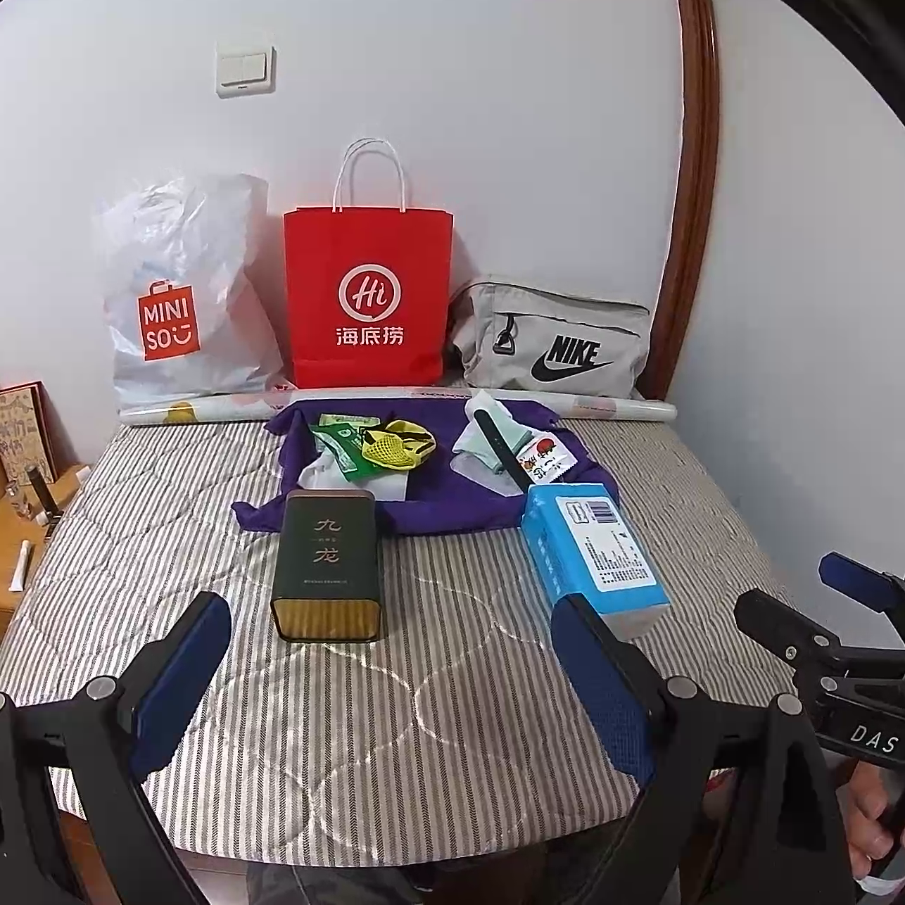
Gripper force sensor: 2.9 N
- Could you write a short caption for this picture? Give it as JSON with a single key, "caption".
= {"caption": "Shopping bags and assorted items laid out on a striped quilted cover in front of a gripper"}
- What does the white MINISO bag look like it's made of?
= Thin plastic
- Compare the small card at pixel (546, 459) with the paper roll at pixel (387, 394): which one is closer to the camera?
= small card
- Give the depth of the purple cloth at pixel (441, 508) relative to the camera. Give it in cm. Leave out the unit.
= 41.3
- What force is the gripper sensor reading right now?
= 2.9 N
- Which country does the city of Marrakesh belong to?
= Marrakesh is in Morocco.
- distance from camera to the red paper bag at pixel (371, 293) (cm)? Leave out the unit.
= 55.6
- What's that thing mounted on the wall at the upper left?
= It's a white light switch with two rockers.
